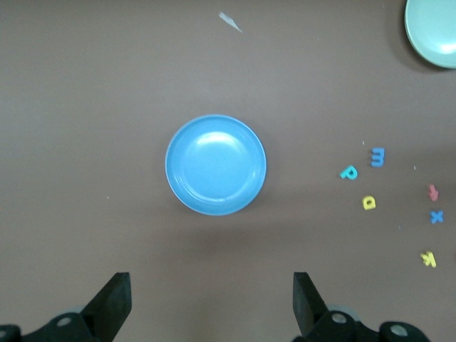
### how far forward along the gripper's pointing direction is the blue plate at (216,157) relative to the finger tips
Roughly is fine.
About 16 in

